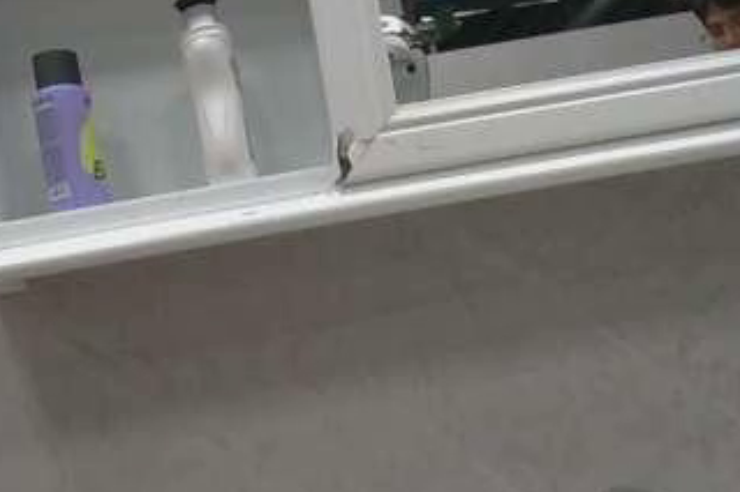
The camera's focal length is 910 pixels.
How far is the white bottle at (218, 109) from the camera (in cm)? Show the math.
True span ≈ 13.4 cm
Opposite edges: (197, 3), (233, 179)
Apparent span = √((233 - 197)² + (179 - 3)²) = 180 px
Depth = focal length · true span / apparent span = 910 · 13.4 / 180 = 67.7 cm
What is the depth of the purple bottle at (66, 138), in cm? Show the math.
True span ≈ 11.5 cm
Opposite edges: (48, 52), (81, 206)
Apparent span = √((81 - 48)² + (206 - 52)²) = 157 px
Depth = focal length · true span / apparent span = 910 · 11.5 / 157 = 66.7 cm
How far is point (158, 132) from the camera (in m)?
0.752
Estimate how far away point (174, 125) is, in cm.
75.2
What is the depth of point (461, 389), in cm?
76.9
